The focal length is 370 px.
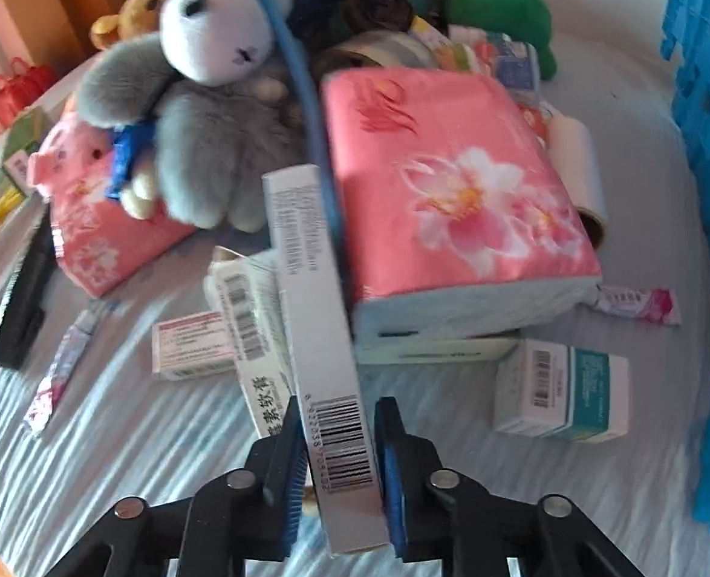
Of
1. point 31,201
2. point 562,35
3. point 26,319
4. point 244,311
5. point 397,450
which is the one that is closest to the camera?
point 397,450

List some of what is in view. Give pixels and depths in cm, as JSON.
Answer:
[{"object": "slim carton", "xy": [260, 375], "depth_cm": 14.1}, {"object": "long white box", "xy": [332, 381], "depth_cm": 9.9}]

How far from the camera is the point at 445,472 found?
78 mm

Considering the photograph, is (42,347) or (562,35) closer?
(42,347)

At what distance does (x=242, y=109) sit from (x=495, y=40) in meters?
0.25

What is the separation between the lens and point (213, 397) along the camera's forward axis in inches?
6.98

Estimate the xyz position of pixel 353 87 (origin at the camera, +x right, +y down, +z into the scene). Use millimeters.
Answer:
(0, -87, 145)

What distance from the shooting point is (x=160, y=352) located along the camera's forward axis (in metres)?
0.17

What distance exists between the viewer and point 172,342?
6.90 inches

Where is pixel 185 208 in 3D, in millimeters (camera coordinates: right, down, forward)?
(-81, -39, 163)

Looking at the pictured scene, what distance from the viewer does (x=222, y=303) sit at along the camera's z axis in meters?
0.15

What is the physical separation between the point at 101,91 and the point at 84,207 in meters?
0.08

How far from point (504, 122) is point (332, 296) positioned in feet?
0.34

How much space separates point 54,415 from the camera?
17.2 centimetres

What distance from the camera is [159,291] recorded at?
0.697 feet

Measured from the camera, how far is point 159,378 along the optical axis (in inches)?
7.09

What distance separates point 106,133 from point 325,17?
19.2 cm
